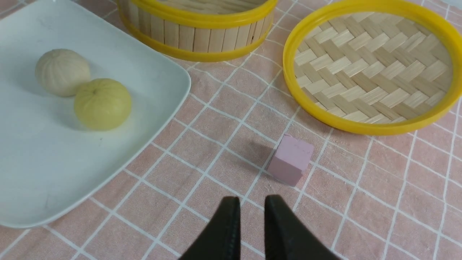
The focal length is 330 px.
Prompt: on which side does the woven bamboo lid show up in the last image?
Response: right

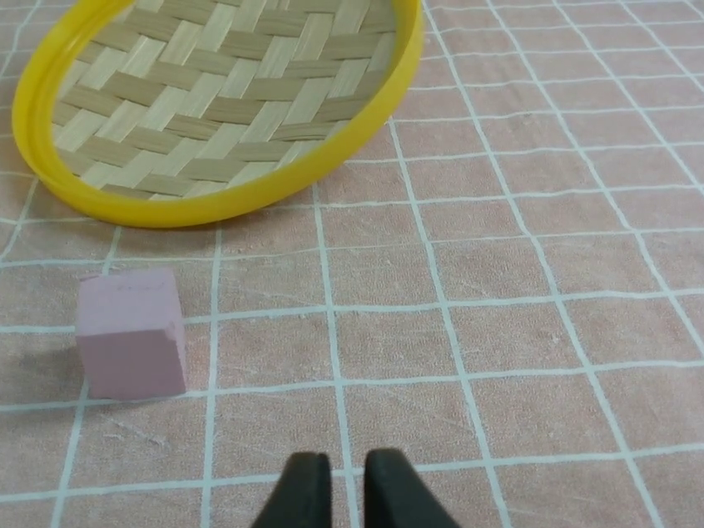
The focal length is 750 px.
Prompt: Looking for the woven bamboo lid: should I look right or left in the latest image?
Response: left

